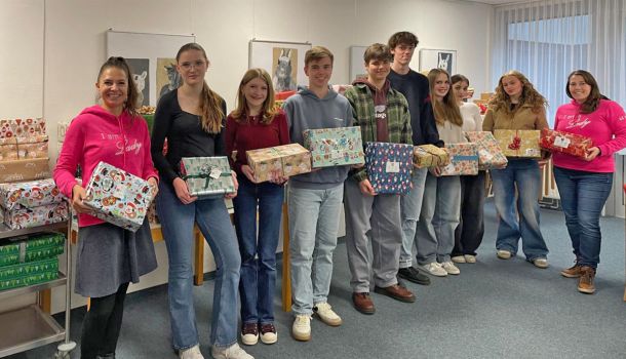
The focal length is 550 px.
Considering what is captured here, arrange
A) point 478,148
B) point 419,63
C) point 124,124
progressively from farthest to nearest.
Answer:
point 419,63, point 478,148, point 124,124

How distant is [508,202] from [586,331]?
4.82ft

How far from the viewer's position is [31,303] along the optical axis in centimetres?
319

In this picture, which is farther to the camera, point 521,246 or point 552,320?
point 521,246

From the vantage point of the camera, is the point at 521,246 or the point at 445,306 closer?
the point at 445,306

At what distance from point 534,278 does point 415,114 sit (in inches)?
62.0

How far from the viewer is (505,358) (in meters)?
2.80

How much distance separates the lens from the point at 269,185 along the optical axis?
2791 mm

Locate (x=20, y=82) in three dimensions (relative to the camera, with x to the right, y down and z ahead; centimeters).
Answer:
(-162, -54, 305)

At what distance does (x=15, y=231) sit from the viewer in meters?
2.50

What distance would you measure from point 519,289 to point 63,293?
2986 mm

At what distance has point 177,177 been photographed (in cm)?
245

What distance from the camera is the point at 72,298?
334 centimetres

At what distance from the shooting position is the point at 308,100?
9.74 ft

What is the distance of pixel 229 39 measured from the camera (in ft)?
13.3

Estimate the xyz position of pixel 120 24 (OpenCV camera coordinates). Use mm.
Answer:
(-1197, -967, 3426)

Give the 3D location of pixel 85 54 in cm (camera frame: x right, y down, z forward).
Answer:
(-136, -75, 330)

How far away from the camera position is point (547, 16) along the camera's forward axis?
6.48 meters

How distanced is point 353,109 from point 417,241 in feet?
4.57

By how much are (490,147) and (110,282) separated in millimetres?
2863

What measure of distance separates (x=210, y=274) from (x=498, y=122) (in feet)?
8.20

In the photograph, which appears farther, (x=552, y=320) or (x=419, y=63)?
(x=419, y=63)

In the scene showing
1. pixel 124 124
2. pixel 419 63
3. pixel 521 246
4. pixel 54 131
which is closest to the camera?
pixel 124 124
